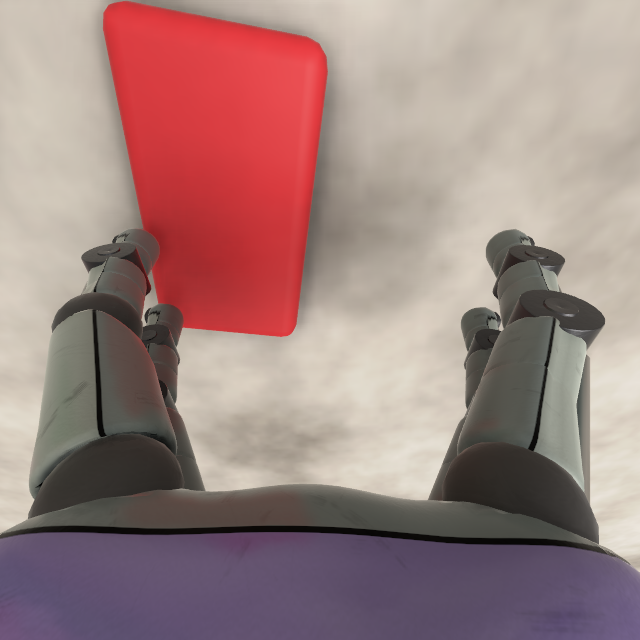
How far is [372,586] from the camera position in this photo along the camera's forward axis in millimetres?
26

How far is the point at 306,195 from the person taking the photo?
137mm

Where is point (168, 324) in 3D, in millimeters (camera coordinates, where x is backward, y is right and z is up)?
(-133, -66, -2)

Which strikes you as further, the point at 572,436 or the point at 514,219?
the point at 514,219

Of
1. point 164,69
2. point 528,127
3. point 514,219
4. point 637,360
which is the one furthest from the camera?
point 637,360

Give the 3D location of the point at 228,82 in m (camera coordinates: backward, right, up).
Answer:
(-0.111, -0.033, 0.087)

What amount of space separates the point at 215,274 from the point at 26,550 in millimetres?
137

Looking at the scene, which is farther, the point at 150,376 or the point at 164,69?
the point at 164,69

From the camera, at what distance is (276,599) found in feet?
0.083

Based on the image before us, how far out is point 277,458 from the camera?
0.296 metres

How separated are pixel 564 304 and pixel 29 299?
0.259 meters

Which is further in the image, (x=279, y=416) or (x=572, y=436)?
(x=279, y=416)

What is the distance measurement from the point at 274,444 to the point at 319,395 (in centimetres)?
8.0

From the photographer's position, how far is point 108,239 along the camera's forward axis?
0.163 metres

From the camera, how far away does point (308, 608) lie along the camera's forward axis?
2.5 cm

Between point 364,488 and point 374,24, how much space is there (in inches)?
14.70

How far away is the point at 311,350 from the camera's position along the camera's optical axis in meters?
0.214

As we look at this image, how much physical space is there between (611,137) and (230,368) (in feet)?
0.809

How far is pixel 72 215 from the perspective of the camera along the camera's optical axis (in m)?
0.155

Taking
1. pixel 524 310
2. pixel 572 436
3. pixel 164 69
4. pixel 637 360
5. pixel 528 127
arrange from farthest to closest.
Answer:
pixel 637 360 → pixel 528 127 → pixel 164 69 → pixel 524 310 → pixel 572 436

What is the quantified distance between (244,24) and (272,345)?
160mm

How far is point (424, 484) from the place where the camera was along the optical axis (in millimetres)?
335

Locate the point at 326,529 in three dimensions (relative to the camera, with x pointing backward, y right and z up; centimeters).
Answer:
(-3.1, 0.1, -2.2)
